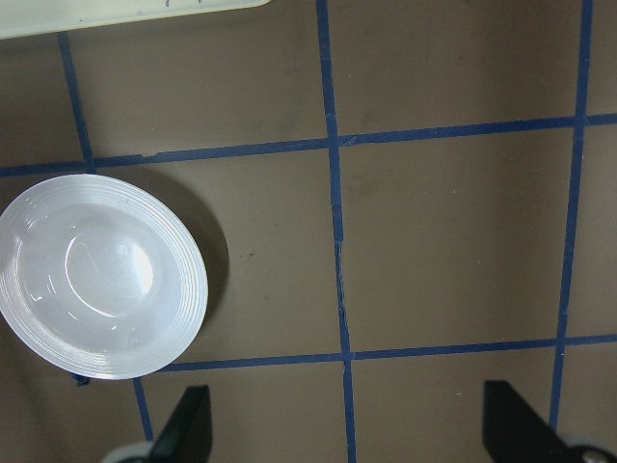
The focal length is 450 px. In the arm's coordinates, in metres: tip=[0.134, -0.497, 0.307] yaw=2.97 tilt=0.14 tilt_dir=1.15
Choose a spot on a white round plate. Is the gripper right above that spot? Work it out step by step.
White round plate: at (103, 282)
Where the gripper would land: (332, 221)
Offset right in the picture ≈ -0.247 m
Offset up in the picture ≈ -0.062 m
Picture right, in the arm's axes = (cos(yaw), sin(yaw)) = (cos(2.97), sin(2.97)) = (-0.985, 0.171)
Picture up, in the arm's axes = (-sin(yaw), cos(yaw)) = (-0.171, -0.985)
Move = offset right · picture right + offset up · picture up = -0.247 · (-0.985, 0.171) + (-0.062) · (-0.171, -0.985) = (0.254, 0.019) m
New position = tip + move = (0.134, -0.497) + (0.254, 0.019) = (0.388, -0.478) m
Length of the move = √(0.254² + 0.019²) = 0.255 m
Lined up (within 0.02 m)? 0.255 ≥ 0.02, so no
